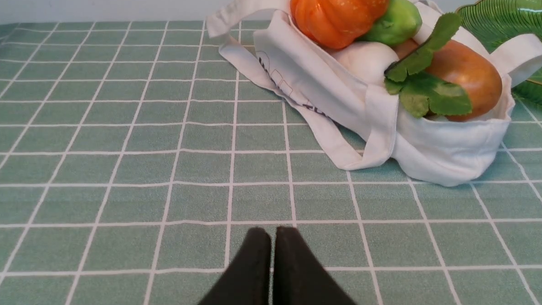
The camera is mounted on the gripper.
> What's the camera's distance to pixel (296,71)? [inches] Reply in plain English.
Pixel (296,71) is at a depth of 14.0 in.
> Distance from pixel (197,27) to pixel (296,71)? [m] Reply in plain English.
As the crow flies, pixel (296,71) to pixel (197,27) is 0.240 m.
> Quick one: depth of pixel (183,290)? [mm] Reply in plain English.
The depth of pixel (183,290) is 257 mm.
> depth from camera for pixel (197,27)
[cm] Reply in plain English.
The camera sees pixel (197,27) at a depth of 54.1 cm.
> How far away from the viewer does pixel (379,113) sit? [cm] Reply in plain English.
Measured from the camera, pixel (379,113) is 30.6 cm away.
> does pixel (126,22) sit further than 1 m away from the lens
No
